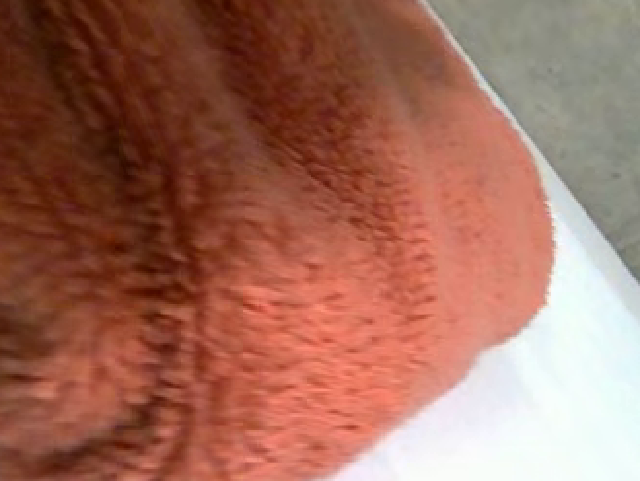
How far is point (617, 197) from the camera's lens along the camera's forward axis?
666mm

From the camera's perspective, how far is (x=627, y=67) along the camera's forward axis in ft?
2.171

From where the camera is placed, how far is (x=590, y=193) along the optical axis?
67.6 cm

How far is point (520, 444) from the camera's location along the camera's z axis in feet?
0.752

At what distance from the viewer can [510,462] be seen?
217 millimetres
